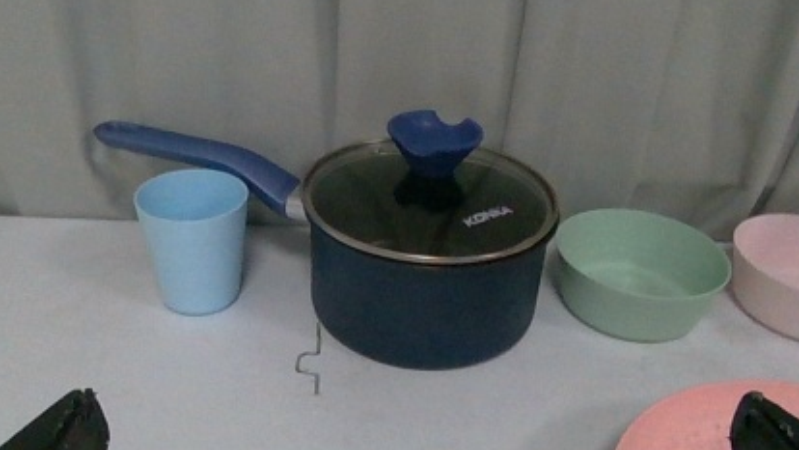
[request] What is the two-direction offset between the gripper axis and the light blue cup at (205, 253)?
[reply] left by 9.2 centimeters, down by 20.0 centimeters
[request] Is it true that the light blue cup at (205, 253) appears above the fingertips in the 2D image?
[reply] yes
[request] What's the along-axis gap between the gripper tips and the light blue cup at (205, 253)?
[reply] ~36.5 centimeters
